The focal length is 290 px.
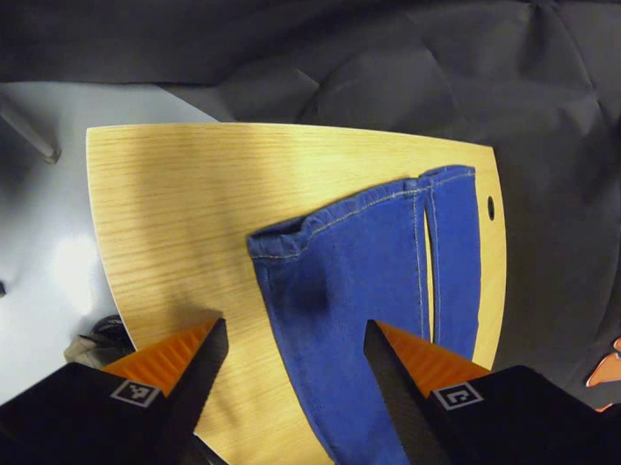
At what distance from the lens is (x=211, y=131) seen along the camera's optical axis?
0.149 meters

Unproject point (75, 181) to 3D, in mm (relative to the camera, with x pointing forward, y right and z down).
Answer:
(674, -777, -171)

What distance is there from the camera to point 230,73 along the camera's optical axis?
76.6 centimetres

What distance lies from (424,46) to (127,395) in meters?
0.841

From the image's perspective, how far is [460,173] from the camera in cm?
39.4

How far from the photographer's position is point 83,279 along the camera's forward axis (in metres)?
0.703

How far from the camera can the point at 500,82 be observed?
1.686 feet

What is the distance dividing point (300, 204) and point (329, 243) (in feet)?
0.126

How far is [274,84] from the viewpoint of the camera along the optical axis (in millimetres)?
822

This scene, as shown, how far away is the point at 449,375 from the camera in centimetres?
8.7

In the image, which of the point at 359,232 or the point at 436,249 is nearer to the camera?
the point at 359,232

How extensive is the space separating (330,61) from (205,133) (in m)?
0.740

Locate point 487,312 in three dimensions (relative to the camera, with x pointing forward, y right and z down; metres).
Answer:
(0.562, 0.431, 0.232)

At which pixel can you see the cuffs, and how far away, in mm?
[368,204], 231 mm

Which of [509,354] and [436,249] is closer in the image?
[436,249]

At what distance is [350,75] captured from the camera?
0.697m

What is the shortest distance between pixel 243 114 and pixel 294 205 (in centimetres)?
98.5

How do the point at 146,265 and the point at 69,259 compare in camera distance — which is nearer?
the point at 146,265
